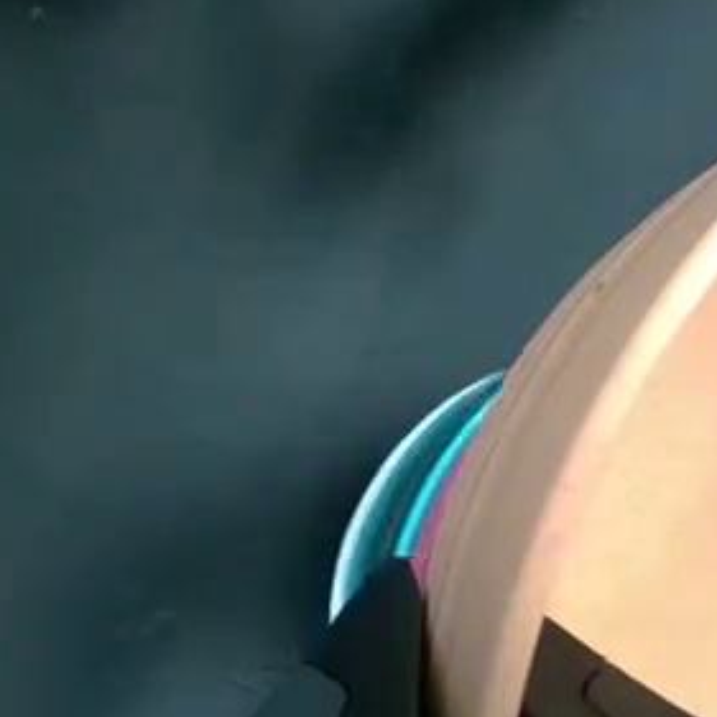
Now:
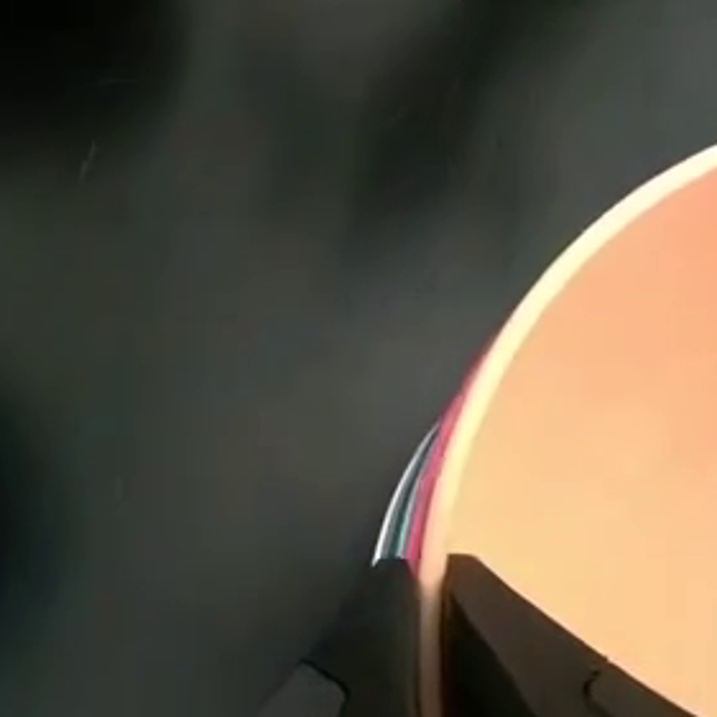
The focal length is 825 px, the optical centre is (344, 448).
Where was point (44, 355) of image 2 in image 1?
out of view
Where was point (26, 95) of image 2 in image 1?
out of view
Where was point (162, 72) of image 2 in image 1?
out of view
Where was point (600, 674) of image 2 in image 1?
on the gripper
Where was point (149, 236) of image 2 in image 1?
[78, 104]
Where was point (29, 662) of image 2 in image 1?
out of view
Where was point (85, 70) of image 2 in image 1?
out of view
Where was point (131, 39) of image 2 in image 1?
out of view
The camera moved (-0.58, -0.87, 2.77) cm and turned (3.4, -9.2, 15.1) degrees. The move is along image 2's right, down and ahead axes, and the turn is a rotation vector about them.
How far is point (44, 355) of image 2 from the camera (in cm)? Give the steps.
Same point in image 1: out of view, so can't triangulate
Estimated depth ≈ 26.4 cm
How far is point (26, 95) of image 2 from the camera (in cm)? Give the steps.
Same point in image 1: out of view, so can't triangulate
Estimated depth ≈ 28.0 cm
